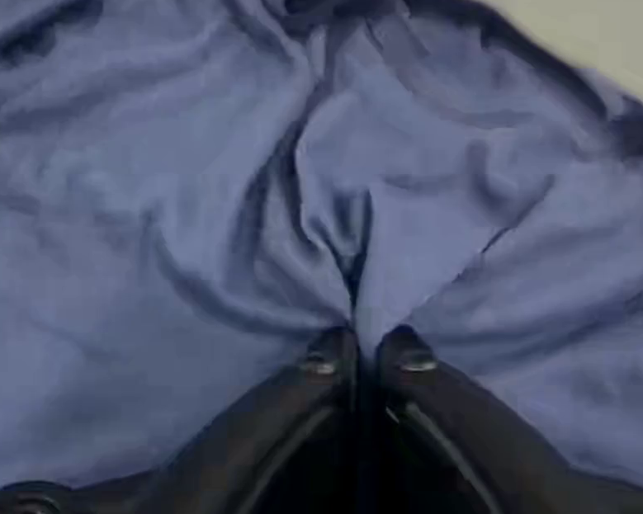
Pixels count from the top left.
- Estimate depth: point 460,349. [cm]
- 13.7 cm
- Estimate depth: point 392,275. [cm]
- 13.2 cm
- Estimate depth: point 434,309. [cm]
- 13.6 cm
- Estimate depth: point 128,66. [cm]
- 17.5 cm
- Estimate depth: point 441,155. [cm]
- 14.7 cm
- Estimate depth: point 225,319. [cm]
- 14.1 cm
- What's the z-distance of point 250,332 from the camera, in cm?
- 14.0 cm
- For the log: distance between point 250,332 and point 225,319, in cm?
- 0.8 cm
